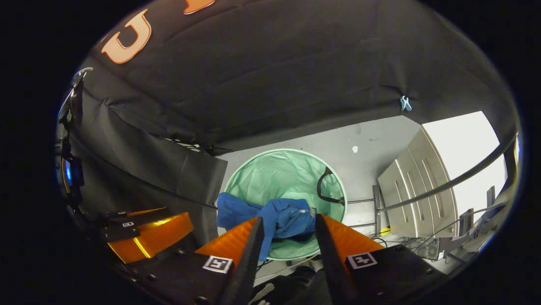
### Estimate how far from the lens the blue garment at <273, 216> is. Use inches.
21.4 in

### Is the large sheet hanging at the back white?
No, it's black.

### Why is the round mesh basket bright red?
It's actually pale green.

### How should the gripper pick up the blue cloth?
Pinch a fold firmly and lift gently.

